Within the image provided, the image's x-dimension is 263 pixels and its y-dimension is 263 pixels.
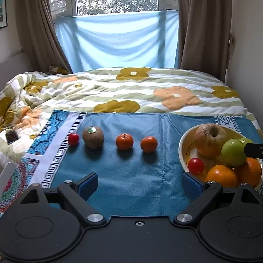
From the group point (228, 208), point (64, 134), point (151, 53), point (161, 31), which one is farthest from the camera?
point (151, 53)

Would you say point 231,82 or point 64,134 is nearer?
point 64,134

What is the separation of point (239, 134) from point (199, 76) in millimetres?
993

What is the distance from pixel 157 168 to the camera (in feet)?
0.961

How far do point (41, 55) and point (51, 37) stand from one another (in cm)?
27.3

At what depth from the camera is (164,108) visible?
802 millimetres

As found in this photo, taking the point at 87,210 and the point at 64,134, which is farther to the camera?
the point at 64,134

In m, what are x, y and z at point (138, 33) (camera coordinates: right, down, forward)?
(0.055, -1.025, 1.327)

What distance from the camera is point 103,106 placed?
85.4 centimetres

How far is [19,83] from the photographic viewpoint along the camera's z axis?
0.857m

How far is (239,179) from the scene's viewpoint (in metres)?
0.215

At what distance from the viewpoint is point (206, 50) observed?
1199mm

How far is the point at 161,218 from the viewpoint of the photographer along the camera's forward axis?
0.199 feet

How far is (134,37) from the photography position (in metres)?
1.363

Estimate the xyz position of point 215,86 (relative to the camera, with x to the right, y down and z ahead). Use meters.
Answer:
(0.638, -0.353, 0.996)

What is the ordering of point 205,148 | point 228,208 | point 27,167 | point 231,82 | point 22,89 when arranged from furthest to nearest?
point 231,82, point 22,89, point 27,167, point 205,148, point 228,208

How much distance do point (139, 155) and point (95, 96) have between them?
29.37 inches

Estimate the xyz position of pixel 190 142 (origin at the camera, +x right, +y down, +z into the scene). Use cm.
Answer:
(13.1, 2.3, 32.0)

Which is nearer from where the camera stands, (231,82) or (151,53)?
(231,82)

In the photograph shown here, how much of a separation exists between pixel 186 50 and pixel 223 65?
0.410 m

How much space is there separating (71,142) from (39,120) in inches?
25.67

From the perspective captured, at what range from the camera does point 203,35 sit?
1.093 metres

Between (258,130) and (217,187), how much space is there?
76.1 cm
